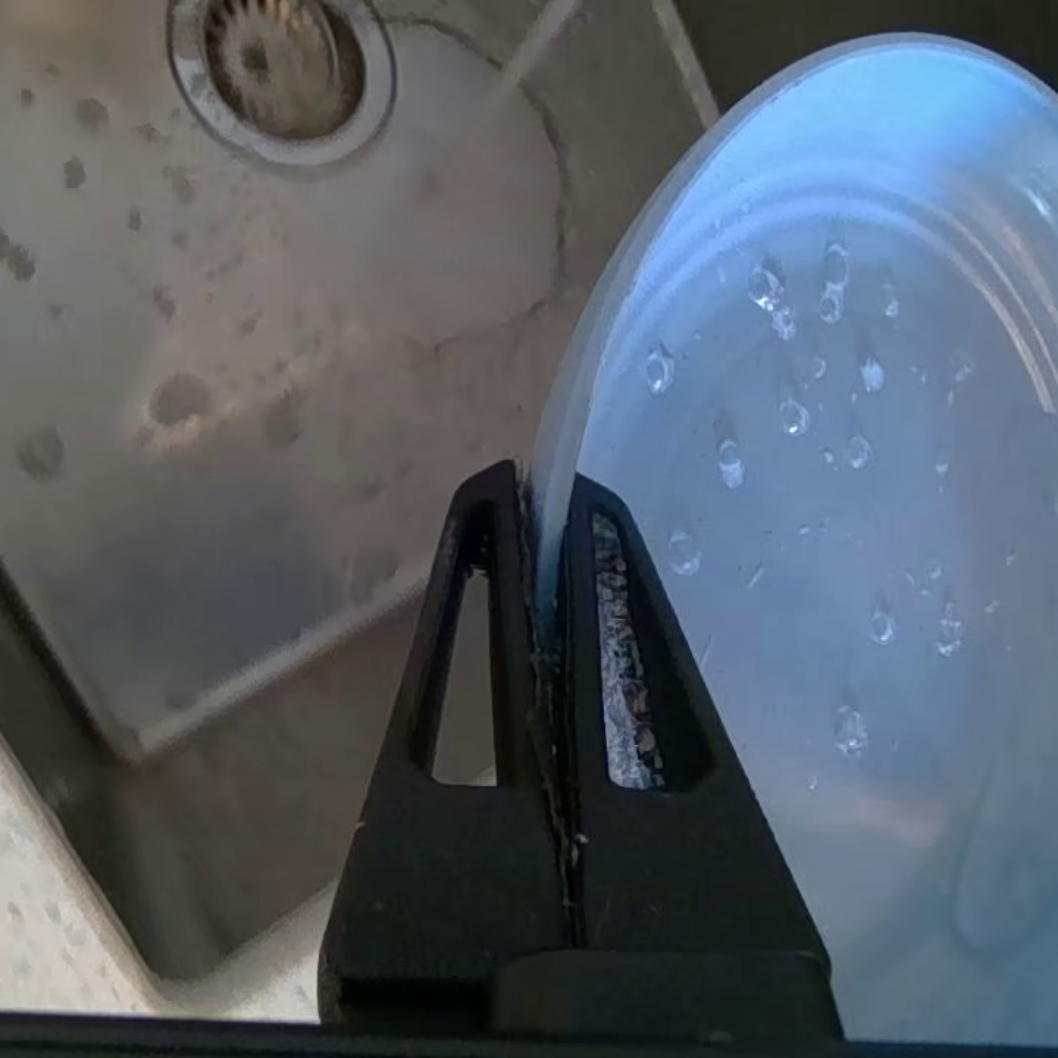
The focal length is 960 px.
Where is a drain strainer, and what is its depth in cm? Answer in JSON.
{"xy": [284, 60], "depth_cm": 48.0}
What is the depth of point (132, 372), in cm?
45.3
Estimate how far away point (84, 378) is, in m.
0.446
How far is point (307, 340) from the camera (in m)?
0.485
